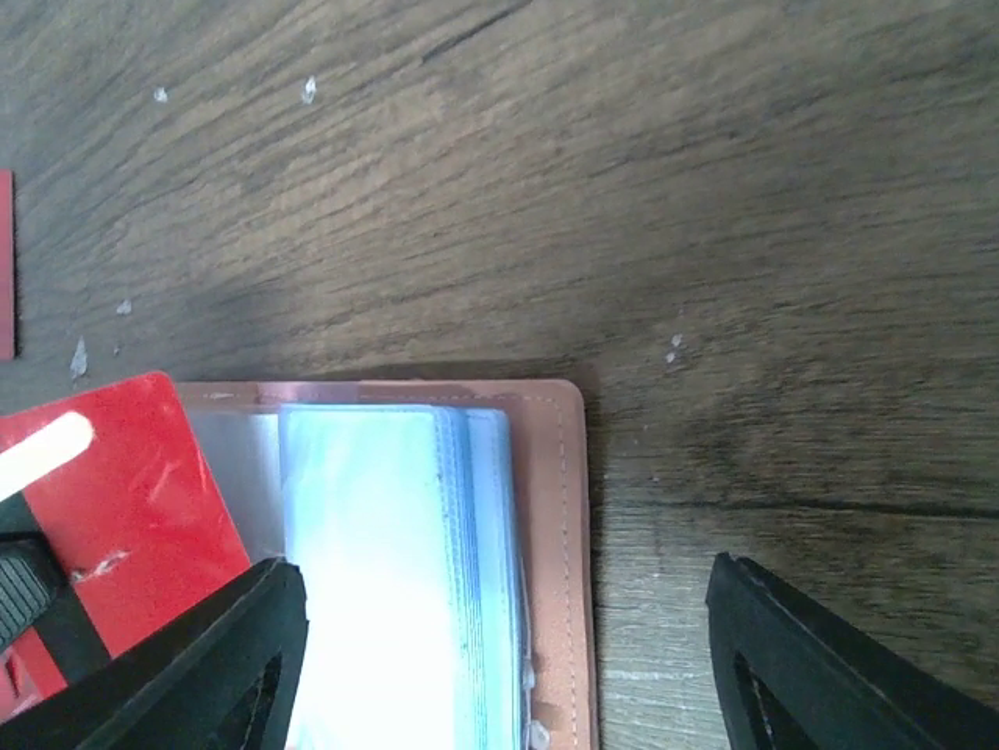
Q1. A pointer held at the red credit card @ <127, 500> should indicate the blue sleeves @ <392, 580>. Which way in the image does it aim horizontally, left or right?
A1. Right.

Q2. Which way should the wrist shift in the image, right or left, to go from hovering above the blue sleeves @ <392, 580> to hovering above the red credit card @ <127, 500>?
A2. Left.

